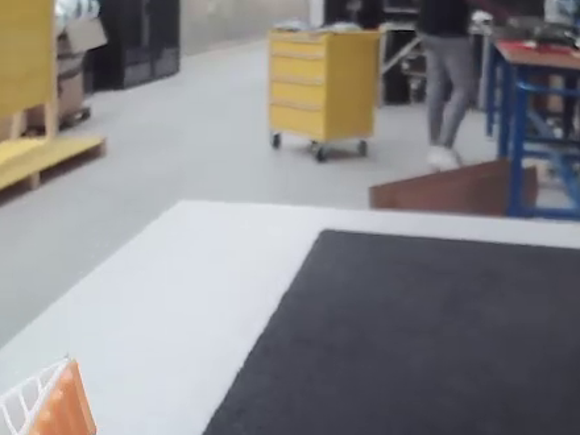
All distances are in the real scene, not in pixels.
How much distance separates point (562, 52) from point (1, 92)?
11.632 ft

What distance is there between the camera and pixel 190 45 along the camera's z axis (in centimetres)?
822.0

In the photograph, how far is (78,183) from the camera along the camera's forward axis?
4.390m

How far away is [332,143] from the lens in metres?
5.197

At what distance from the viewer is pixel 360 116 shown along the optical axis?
484.8 cm

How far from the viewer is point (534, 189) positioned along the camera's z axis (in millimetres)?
3261

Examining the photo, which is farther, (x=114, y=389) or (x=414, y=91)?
(x=414, y=91)

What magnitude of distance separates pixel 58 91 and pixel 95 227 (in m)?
2.741

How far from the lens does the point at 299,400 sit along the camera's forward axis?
57.2cm

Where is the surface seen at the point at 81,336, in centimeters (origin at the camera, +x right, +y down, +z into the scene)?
(-22.1, 12.1, 72.1)

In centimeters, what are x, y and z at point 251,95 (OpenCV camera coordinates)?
(-41.0, -124.2, 731.5)

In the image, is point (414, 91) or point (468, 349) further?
point (414, 91)

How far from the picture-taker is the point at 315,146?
16.824 ft

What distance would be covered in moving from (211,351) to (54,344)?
17.1 centimetres

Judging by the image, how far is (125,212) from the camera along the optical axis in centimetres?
378.1

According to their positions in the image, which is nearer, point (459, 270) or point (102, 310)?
point (102, 310)

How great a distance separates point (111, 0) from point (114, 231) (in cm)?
411.2

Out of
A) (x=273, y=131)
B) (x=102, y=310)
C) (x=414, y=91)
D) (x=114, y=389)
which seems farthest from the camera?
(x=414, y=91)

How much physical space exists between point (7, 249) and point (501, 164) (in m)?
2.356

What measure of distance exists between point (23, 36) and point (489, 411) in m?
4.748

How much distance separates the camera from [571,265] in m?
0.858

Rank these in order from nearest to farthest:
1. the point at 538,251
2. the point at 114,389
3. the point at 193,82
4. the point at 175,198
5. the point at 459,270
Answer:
1. the point at 114,389
2. the point at 459,270
3. the point at 538,251
4. the point at 175,198
5. the point at 193,82

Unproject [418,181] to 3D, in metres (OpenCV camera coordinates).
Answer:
(0.517, -0.148, 2.913)
